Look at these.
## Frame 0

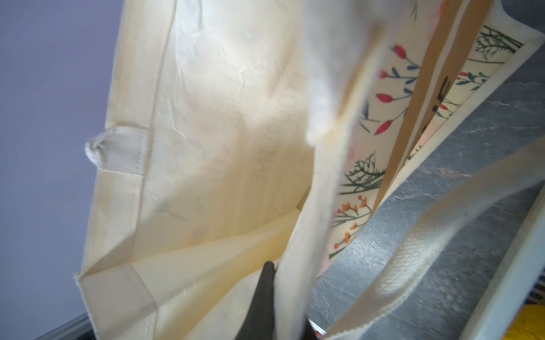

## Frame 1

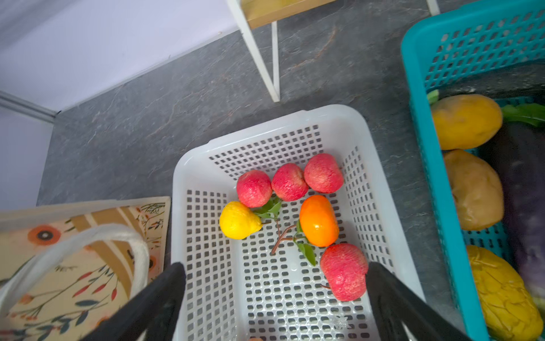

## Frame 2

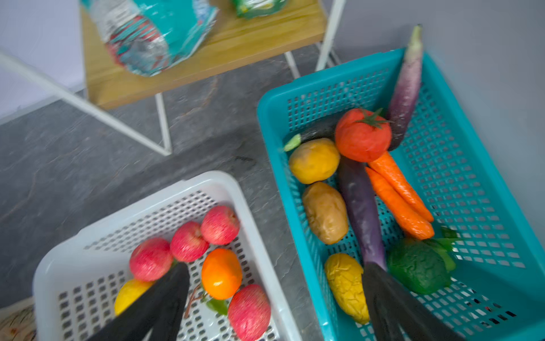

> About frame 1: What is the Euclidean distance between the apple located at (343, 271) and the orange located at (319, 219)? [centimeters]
About 5.9 cm
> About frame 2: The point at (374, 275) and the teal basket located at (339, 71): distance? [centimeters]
About 26.3 cm
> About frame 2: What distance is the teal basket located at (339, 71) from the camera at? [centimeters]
About 27.7 cm
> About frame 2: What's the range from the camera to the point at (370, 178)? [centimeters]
About 32.1 cm
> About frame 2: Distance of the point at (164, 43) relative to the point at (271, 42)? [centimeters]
About 11.7 cm
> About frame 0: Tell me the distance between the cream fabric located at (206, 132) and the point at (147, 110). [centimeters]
About 5.5 cm
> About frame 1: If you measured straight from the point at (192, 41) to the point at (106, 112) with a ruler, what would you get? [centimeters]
About 31.6 cm
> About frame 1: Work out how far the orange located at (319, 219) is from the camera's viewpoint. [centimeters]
About 24.0 cm
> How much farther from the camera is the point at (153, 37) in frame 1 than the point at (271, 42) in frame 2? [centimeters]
26.0 cm
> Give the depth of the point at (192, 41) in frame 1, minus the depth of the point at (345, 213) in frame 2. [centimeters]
21.0 cm
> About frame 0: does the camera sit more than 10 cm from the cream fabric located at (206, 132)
Yes
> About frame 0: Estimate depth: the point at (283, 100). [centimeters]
About 22.5 cm
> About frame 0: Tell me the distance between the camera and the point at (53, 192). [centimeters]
About 41.0 cm
